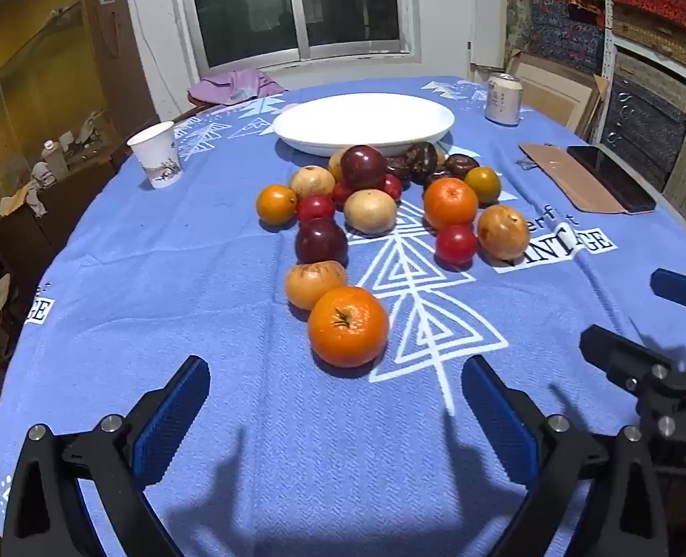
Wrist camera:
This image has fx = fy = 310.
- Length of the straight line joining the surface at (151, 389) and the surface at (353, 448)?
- 13.6 centimeters
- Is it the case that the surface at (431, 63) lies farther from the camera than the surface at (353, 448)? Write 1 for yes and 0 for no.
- 1
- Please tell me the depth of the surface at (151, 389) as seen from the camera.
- 16.7 centimeters
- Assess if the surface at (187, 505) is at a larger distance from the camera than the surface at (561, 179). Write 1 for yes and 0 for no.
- 0
